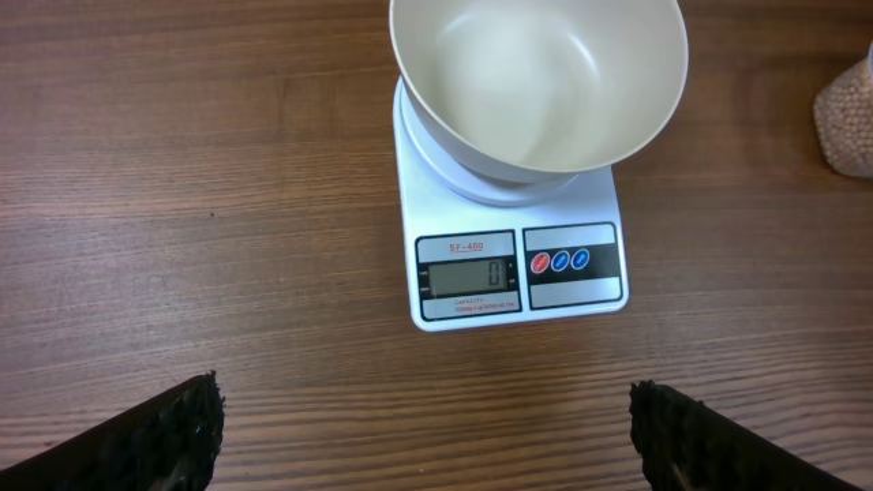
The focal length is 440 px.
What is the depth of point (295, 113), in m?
0.32
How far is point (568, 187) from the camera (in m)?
0.31
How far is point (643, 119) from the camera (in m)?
0.25
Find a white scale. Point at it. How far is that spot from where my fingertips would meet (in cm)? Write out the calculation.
Where the fingertips would meet: at (433, 403), depth ≈ 9.5 cm
White scale: at (516, 244), depth ≈ 29.9 cm
Ahead = object depth - fingertip depth = 29.9 - 9.5 = 20.4 cm
Right of the fingertips ≈ 5.4 cm
Down from the fingertips ≈ -3.5 cm
Straight-line distance = √(ahead² + right² + down²) = √(20.4² + 5.4² + (-3.5)²) = 21.4 cm
